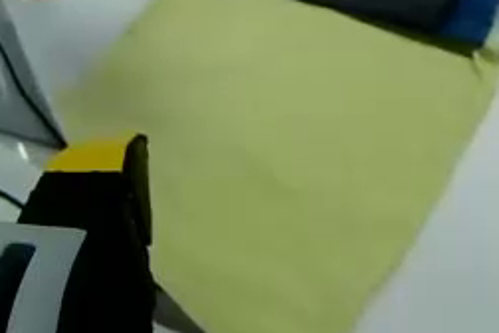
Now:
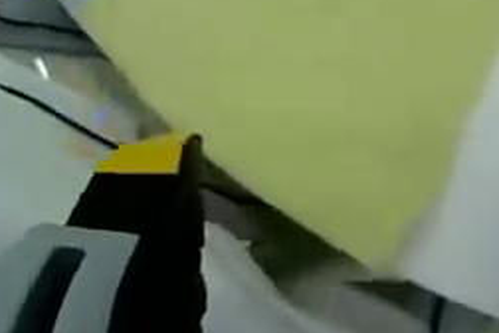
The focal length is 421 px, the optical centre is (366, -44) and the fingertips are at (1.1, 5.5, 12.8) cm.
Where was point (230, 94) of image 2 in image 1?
[179, 233]
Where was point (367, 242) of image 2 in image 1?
out of view
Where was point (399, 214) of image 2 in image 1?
out of view
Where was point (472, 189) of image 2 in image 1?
out of view
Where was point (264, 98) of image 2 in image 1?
[206, 246]
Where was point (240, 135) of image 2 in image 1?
[184, 267]
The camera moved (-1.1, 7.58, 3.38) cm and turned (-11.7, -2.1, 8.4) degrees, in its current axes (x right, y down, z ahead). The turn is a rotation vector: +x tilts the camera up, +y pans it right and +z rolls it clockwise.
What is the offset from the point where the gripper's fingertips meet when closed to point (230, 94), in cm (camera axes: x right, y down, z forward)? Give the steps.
Match in image 1: (179, 233)
Lens distortion: too large to triangulate
Estimated depth ≈ 21.3 cm
Right of the camera ≈ -7.4 cm
Down from the camera ≈ 7.5 cm
Offset = (right, down, depth) - fingertips = (-7.4, 7.5, 21.3) - (1.1, 5.5, 12.8) = (-8.5, 2.0, 8.5) cm
Would the fingertips close on that exact spot? no
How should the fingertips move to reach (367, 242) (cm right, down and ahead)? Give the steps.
Match in image 1: out of view, so can't triangulate
Estimated depth ≈ 14.0 cm
Right of the camera ≈ 0.0 cm
Down from the camera ≈ 11.4 cm
Offset = (right, down, depth) - fingertips = (0.0, 11.4, 14.0) - (1.1, 5.5, 12.8) = (-1.1, 5.9, 1.2) cm
Would the fingertips close on that exact spot? no
